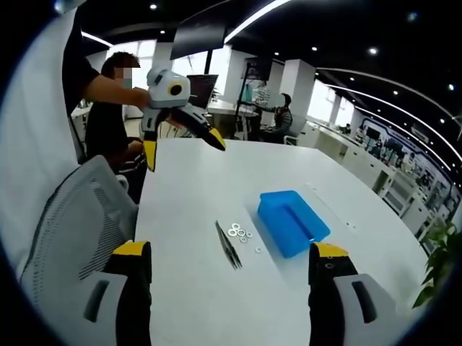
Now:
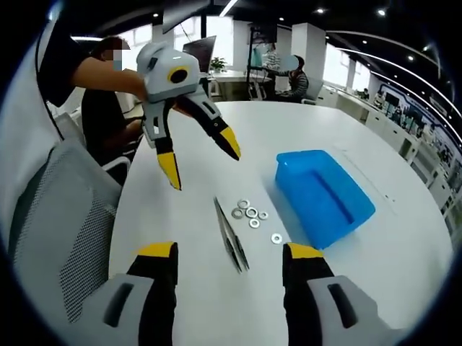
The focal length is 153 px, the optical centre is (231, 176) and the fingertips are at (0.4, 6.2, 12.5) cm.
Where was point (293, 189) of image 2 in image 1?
[270, 217]
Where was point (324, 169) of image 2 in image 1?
[294, 204]
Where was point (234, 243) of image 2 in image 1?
[231, 251]
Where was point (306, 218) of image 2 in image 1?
[278, 237]
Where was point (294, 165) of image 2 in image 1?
[272, 201]
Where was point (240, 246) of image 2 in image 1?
[235, 254]
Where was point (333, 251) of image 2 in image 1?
[296, 260]
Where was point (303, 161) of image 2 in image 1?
[279, 198]
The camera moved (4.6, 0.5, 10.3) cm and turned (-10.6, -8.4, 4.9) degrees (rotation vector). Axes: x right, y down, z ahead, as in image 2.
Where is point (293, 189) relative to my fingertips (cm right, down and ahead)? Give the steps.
Match in image 1: (270, 217)
Lens distortion: small
Corrected for the turn = (270, 217) rotated by (10.6, 8.4, -4.9) degrees = (296, 185)
Disparity in y = 185 − 189 = -4 px, too small to triangulate
Depth ≈ 21.9 cm
Right of the camera ≈ 9.4 cm
Down from the camera ≈ 2.0 cm
Offset = (right, down, depth) − fingertips = (9.4, 2.0, 21.9) − (0.4, 6.2, 12.5) = (9.0, -4.2, 9.4) cm
Between the fingers? no
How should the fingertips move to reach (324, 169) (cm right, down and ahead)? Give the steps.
Match in image 1: (294, 204)
Lens distortion: too large to triangulate
Depth ≈ 27.0 cm
Right of the camera ≈ 18.9 cm
Down from the camera ≈ -1.5 cm
Offset = (right, down, depth) − fingertips = (18.9, -1.5, 27.0) − (0.4, 6.2, 12.5) = (18.5, -7.7, 14.5) cm
Between the fingers? no
